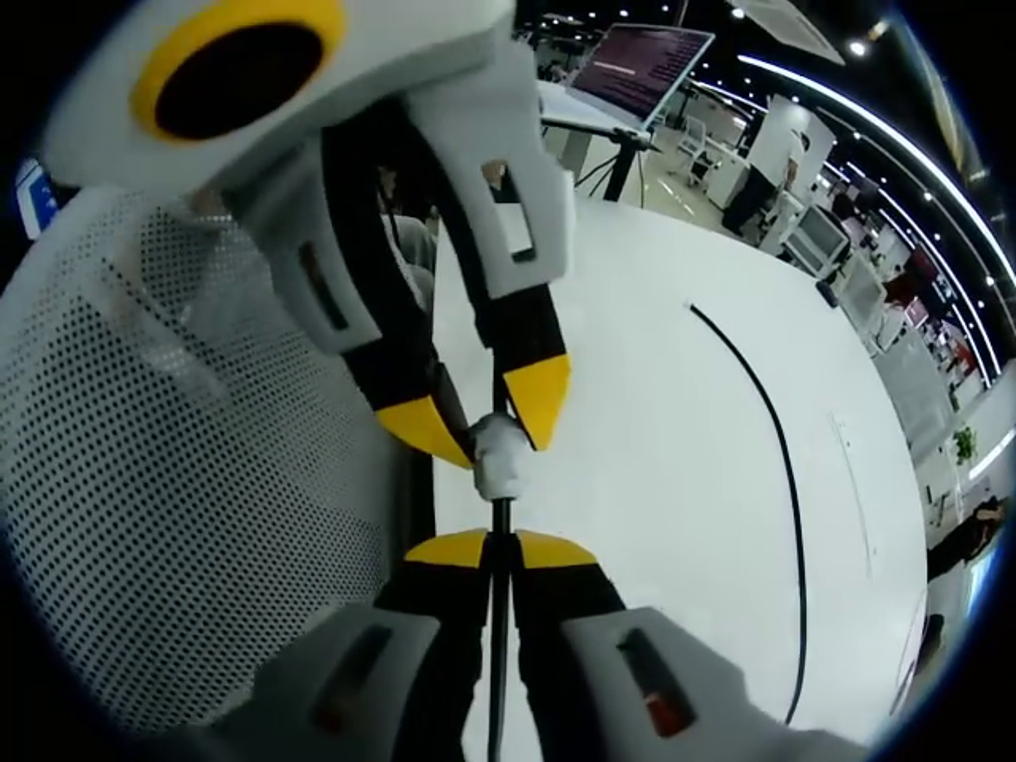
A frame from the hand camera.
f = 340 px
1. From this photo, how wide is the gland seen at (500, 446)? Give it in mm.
19 millimetres
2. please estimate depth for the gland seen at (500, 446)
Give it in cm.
11 centimetres
